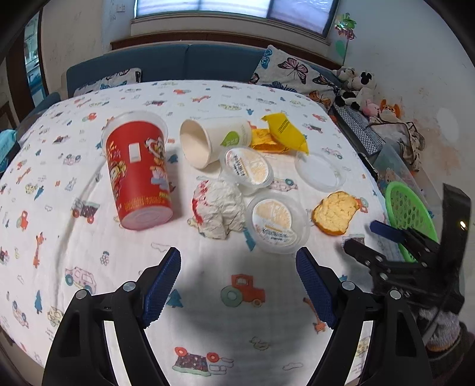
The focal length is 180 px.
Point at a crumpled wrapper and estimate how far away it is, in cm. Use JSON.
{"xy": [218, 208], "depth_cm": 16.5}
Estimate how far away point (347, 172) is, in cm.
30.6
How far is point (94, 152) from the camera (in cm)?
23.9
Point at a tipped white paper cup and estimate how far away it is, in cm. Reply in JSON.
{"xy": [214, 139], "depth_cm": 20.3}
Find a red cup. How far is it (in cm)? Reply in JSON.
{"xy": [138, 172], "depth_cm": 15.0}
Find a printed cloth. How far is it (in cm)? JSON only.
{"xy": [208, 282], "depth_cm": 16.5}
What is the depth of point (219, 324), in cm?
14.3
